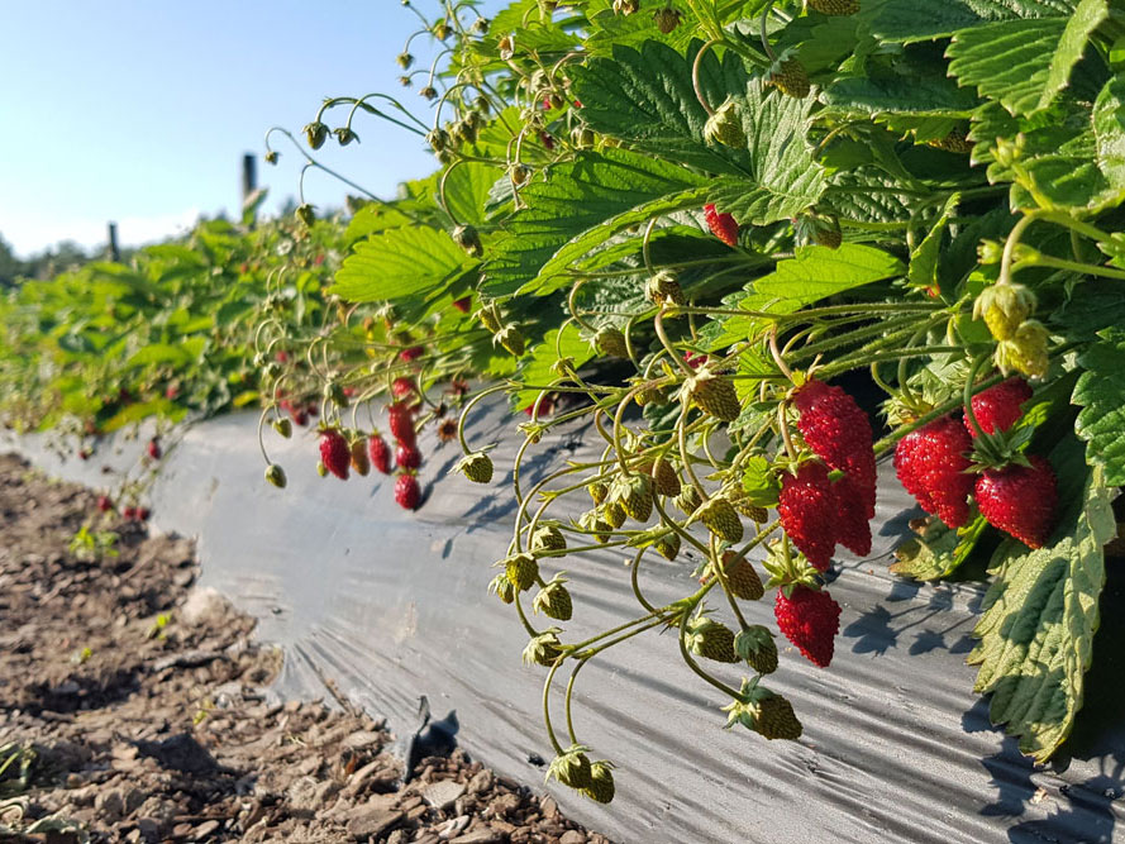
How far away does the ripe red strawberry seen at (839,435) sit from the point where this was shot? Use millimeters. 259 mm
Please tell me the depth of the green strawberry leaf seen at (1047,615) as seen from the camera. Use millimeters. 288 mm
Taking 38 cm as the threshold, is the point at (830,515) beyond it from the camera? no
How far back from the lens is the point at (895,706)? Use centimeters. 31.3 cm
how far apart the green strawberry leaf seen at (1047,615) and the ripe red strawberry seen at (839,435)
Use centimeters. 6.4 cm
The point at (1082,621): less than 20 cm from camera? no
